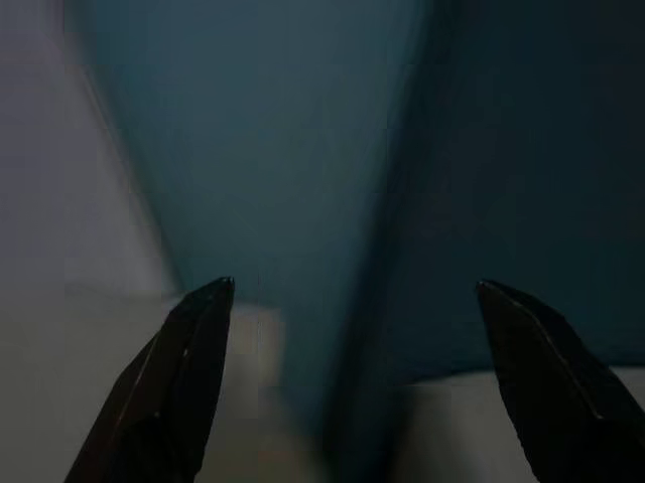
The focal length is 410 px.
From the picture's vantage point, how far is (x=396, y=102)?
37.9 centimetres

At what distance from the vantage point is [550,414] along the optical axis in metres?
0.08

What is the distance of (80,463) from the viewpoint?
0.207ft

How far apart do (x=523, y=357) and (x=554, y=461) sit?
0.02 meters

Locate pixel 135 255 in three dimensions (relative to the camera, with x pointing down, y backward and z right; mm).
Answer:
(14, -307, -142)

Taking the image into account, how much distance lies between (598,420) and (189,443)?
7.3cm

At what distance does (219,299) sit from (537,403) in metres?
0.07

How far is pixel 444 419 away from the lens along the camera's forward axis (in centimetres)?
38.4

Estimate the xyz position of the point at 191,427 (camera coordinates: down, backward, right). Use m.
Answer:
(0.037, -0.080, -0.026)

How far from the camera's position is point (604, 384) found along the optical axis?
70 millimetres

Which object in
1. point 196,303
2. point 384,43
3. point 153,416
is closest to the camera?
point 153,416

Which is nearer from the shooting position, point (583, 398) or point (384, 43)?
point (583, 398)

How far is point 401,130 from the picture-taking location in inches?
15.23

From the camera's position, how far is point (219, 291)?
10.0cm

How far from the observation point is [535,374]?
8.4 centimetres

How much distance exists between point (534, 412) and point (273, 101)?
335 millimetres

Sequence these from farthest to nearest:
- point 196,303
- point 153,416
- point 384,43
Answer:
point 384,43, point 196,303, point 153,416

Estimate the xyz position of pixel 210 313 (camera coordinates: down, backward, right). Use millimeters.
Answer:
(17, -89, -25)

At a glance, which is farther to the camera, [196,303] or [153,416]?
[196,303]

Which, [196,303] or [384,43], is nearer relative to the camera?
[196,303]

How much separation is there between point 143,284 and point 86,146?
105mm

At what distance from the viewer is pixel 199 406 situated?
0.08 m
